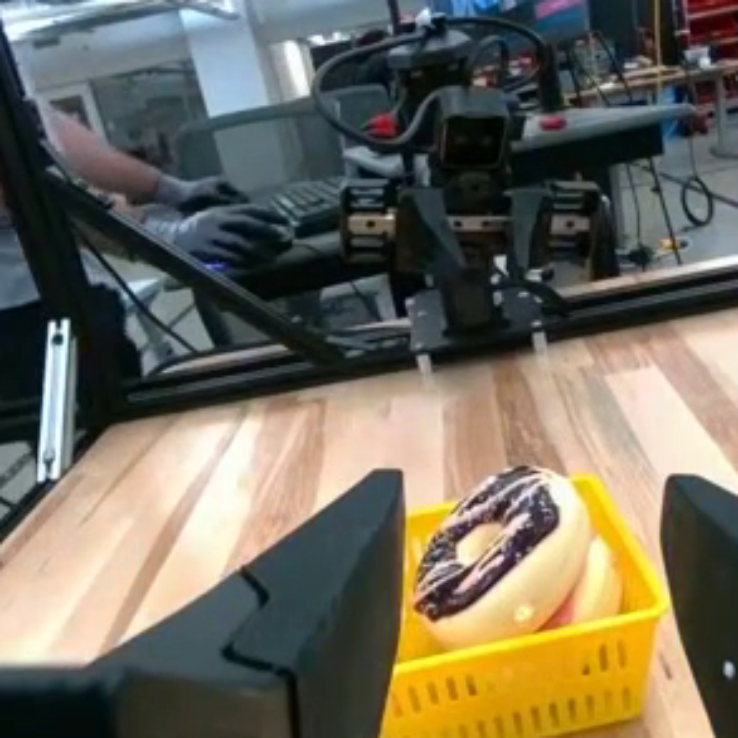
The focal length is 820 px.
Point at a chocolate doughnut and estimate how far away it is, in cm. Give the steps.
Location: (499, 565)
Endpoints: (433, 631), (573, 490)
Span in pixels = sqrt((573 - 433)^2 + (631 - 490)^2) = 199 px
Actual span ≈ 7.6 cm
Distance from the camera = focal length * actual span / span in pixels = 820 * 7.6 / 199 = 31.3 cm
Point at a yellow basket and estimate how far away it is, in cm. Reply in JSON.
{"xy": [545, 686], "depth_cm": 30.1}
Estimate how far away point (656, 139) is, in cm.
120.1
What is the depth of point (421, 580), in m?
0.34
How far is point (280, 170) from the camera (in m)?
1.91
